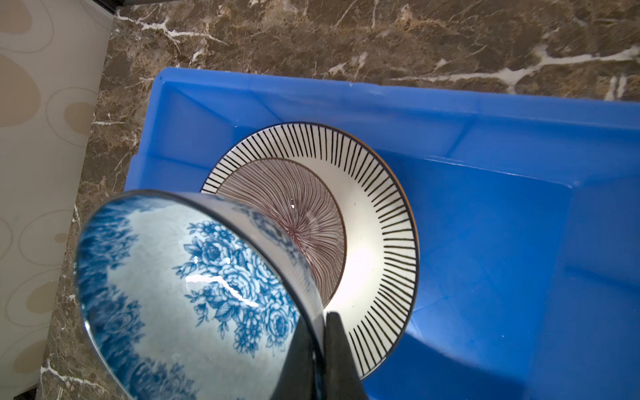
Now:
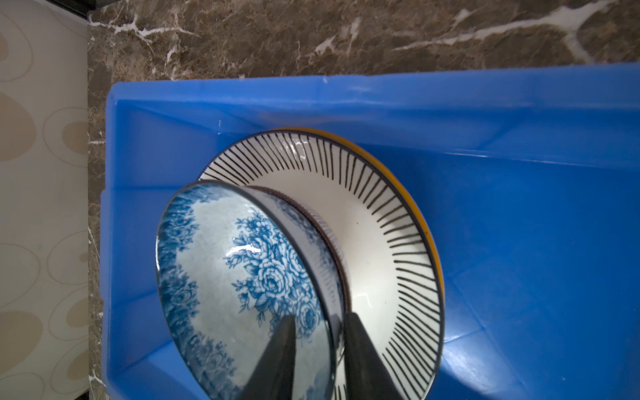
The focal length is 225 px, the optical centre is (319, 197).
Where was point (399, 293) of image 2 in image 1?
[384, 259]
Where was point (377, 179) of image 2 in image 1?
[376, 164]
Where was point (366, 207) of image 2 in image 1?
[364, 190]
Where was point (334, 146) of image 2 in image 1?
[345, 138]
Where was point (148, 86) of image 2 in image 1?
[199, 73]
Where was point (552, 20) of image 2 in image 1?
[500, 75]
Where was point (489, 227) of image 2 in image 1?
[454, 217]
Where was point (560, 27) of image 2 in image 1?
[504, 81]
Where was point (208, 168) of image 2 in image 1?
[234, 149]
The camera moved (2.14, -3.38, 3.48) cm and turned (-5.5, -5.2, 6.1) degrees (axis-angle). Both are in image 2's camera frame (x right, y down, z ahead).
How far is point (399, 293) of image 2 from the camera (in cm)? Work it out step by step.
Same point in image 1: (384, 259)
Lens distortion: small
With the camera's turn undone = (384, 259) rotated by (5.5, 5.2, -6.1) degrees = (410, 230)
Shift in y = 230 − 293 = -63 px
Pixels from centre = 230 − 197 = 33 px
Depth = (focal length × move down − pixels from centre × move ahead) / shift = (225 × (-3.38) − 33 × 3.48) / (-63) = (-760.5 − 114.84) / (-63) = -875.34 / (-63) = 13.9 cm
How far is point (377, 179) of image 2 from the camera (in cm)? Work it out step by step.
Same point in image 1: (376, 164)
Lens distortion: small
With the camera's turn undone = (376, 164) rotated by (5.5, 5.2, -6.1) degrees = (394, 133)
Shift in y = 133 − 179 = -46 px
Pixels from centre = 133 − 197 = -64 px
Depth = (focal length × move down − pixels from centre × move ahead) / shift = (225 × (-3.38) − (-64) × 3.48) / (-46) = (-760.5 − (-222.72)) / (-46) = -537.78 / (-46) = 11.7 cm
